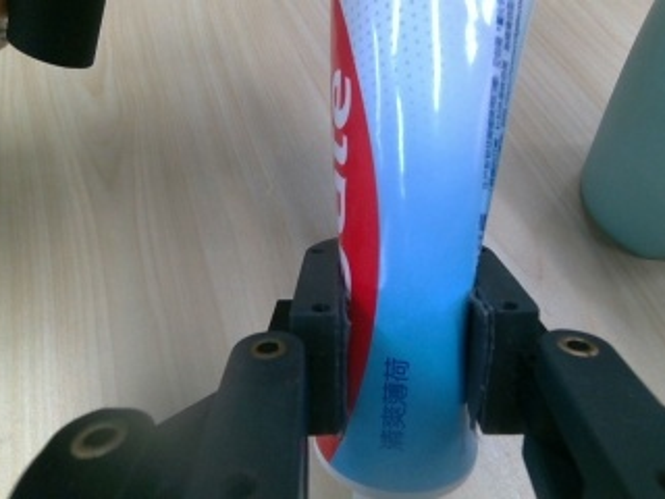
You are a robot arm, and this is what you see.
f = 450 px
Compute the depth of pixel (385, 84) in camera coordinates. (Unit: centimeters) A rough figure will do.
7cm
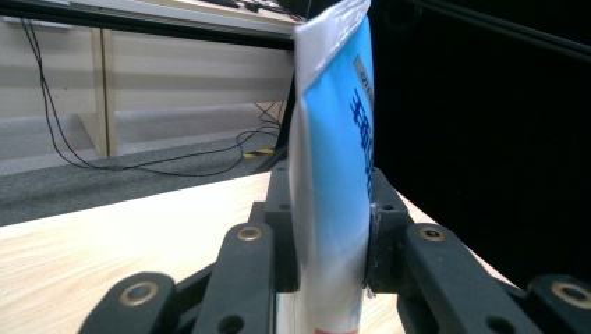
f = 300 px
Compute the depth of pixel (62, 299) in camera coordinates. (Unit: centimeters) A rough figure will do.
30cm
